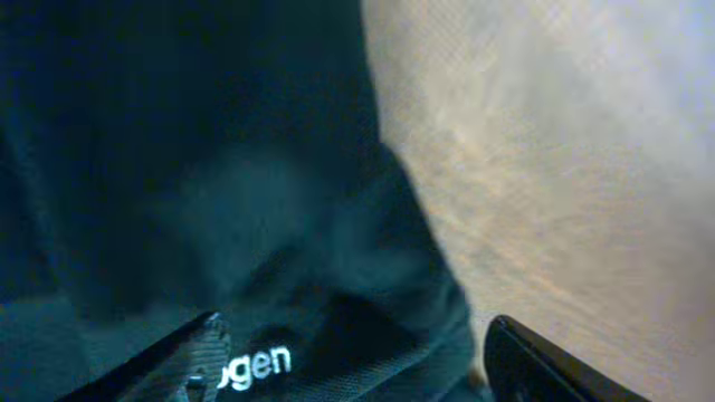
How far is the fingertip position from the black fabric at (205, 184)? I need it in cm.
6.1 cm.
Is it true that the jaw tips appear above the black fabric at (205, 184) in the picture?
No.
